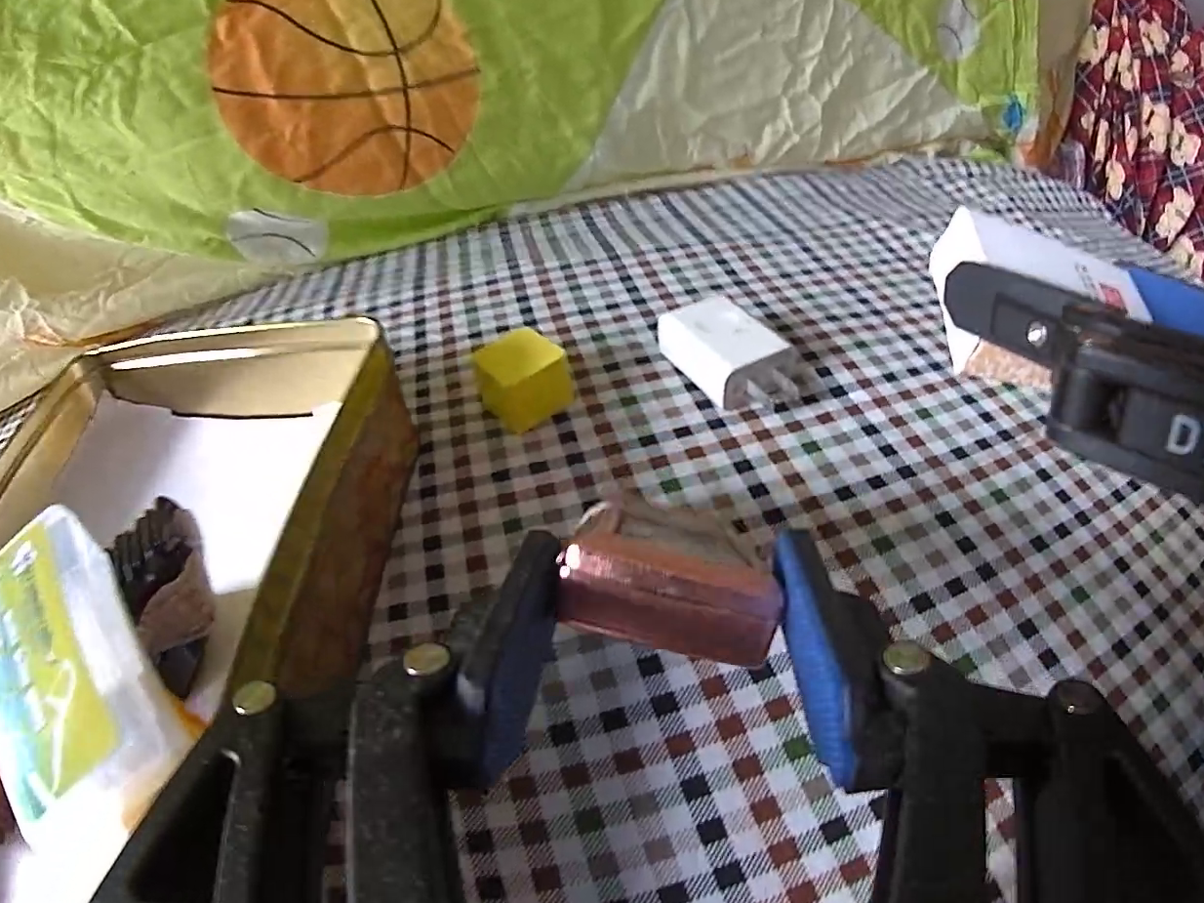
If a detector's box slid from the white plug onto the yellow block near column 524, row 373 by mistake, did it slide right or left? left
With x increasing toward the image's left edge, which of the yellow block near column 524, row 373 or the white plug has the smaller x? the white plug
